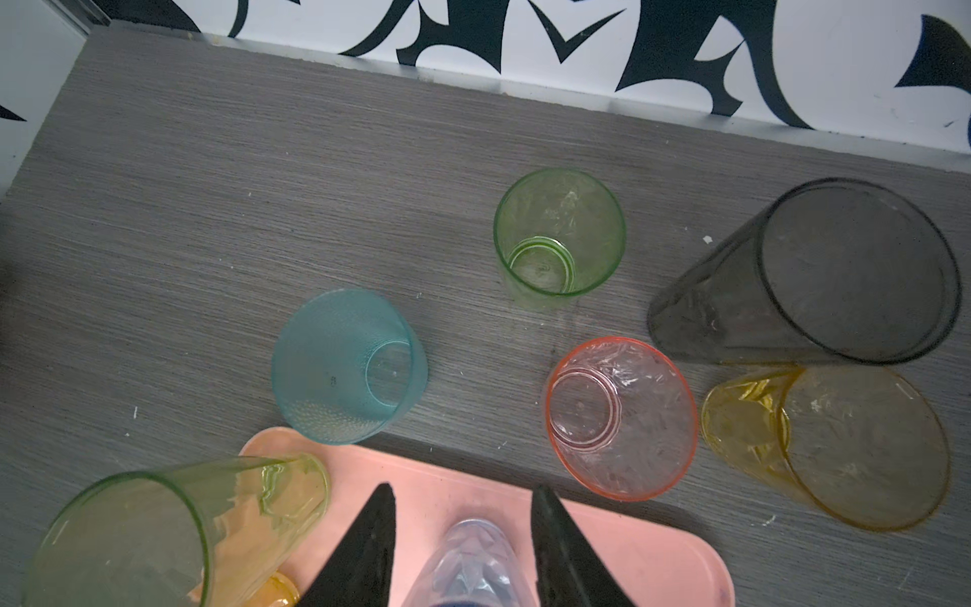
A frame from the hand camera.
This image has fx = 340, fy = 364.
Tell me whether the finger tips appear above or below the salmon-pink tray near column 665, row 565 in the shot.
Above.
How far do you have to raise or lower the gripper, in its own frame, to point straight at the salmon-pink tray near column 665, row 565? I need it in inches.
Down 7.3 inches.
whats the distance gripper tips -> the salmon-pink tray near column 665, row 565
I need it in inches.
Approximately 9.9 inches.
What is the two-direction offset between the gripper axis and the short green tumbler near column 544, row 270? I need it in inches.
Right 2.9 inches, then down 0.9 inches.
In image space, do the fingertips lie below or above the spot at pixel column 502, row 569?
Above.
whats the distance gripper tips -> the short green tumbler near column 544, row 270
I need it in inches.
Approximately 9.4 inches.
